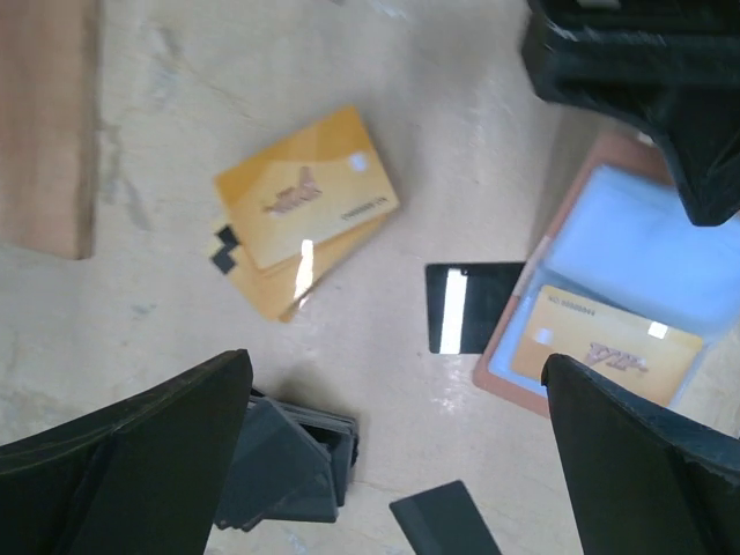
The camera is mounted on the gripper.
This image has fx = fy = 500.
Q1. Estimate the distance that separates the surface at (636,242) and the surface at (474,189).
(a) 0.135 m (b) 0.086 m
A1. b

Q2. Ranking the surface at (516,249) and the surface at (429,485) by distance from the camera, which comes out farther?
(a) the surface at (429,485) (b) the surface at (516,249)
A2. a

Q3. Which has the larger distance to the camera, the surface at (58,435) or the surface at (636,242)?
(a) the surface at (636,242) (b) the surface at (58,435)
A3. a

Q4. Distance of the surface at (57,282) from the lens?
(a) 0.742 m (b) 0.349 m (c) 0.164 m (d) 0.077 m
A4. b

Q5. Is the surface at (482,190) in excess of 0.5 m from the lens?
(a) No (b) Yes
A5. a

Q6. Camera-to-surface at (474,189) range?
(a) 0.261 m (b) 0.184 m
A6. a

Q7. Calculate the distance from the surface at (57,282) to the surface at (516,249).
(a) 0.298 m (b) 0.207 m
A7. a

Q8. Compute the norm of the vector from the surface at (58,435) to the surface at (429,485).
(a) 0.263 m (b) 0.137 m
A8. a

